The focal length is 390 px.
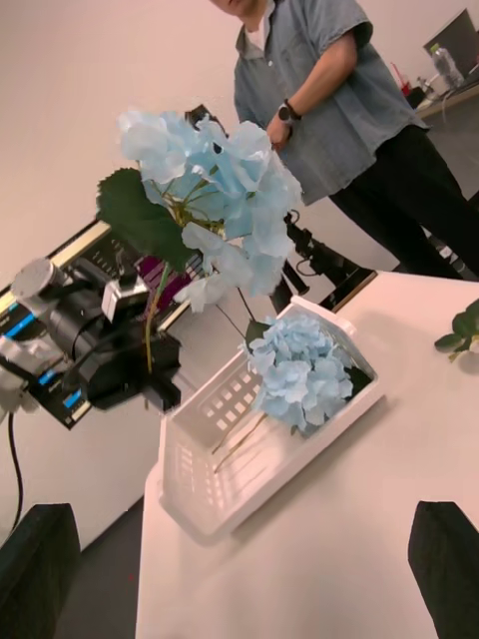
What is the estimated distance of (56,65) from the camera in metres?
1.878

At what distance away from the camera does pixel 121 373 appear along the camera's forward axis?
0.415 meters

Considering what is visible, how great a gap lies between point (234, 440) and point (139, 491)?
2.140m

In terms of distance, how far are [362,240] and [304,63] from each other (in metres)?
1.446

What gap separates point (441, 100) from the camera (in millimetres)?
1726

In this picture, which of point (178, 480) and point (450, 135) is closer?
point (178, 480)

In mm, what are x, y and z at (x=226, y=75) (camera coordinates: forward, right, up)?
(2006, -44, 1267)

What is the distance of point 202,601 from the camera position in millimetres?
511

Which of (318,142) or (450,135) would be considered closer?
(318,142)

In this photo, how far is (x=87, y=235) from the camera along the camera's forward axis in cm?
193.9

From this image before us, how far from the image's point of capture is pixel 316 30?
1035 millimetres

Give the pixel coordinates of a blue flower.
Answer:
(216,189)

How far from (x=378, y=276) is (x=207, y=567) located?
64.4 centimetres

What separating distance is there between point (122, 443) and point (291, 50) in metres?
2.222

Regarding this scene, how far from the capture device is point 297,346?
547mm

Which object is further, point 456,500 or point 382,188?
point 382,188

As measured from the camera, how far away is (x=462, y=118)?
202.3 cm

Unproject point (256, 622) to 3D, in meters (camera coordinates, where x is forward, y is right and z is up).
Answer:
(0.430, 0.025, -0.335)
